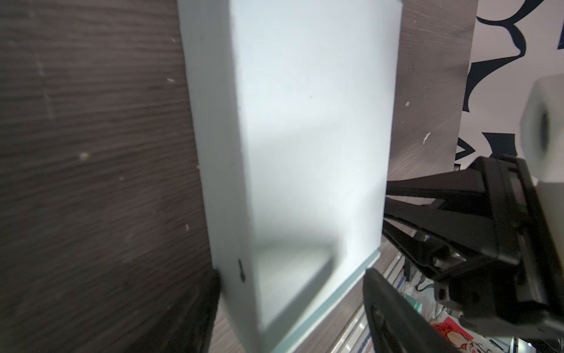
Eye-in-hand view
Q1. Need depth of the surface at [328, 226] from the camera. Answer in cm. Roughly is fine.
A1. Close to 9 centimeters.

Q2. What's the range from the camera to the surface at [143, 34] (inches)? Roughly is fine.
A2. 3 inches.

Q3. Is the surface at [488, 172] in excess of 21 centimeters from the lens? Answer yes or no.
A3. no

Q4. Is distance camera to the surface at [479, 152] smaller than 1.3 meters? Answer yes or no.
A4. yes

